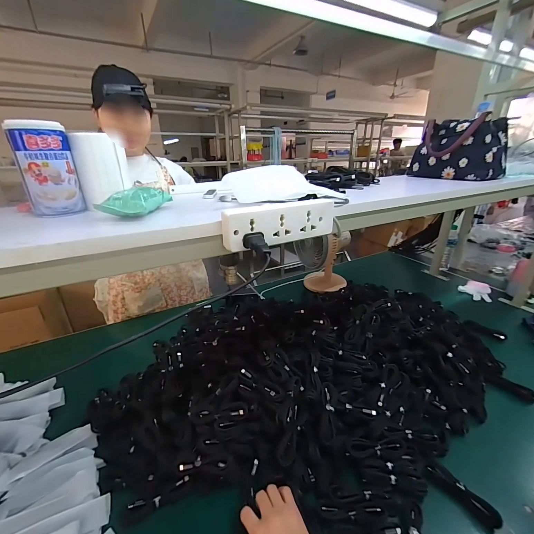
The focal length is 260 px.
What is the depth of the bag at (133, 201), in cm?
39.1
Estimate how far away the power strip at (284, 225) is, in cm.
37.0
